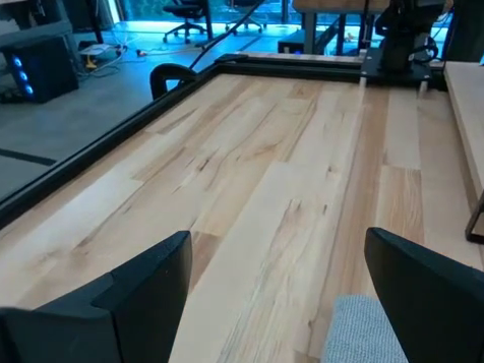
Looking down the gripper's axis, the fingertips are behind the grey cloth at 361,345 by 5.9 cm.
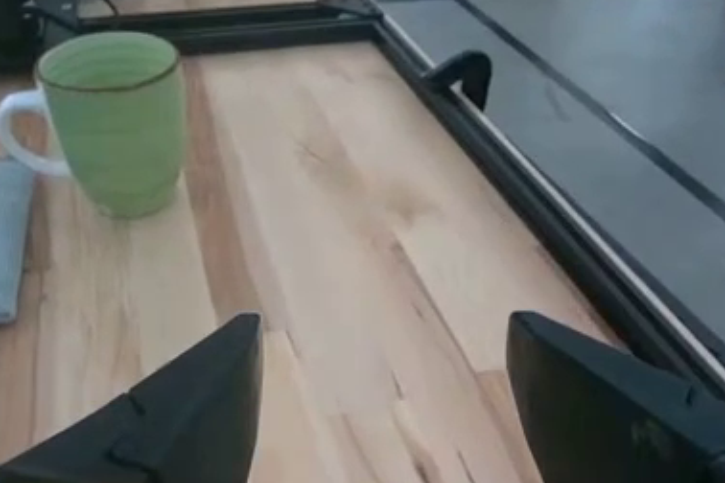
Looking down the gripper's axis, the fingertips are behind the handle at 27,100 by 29.6 cm.
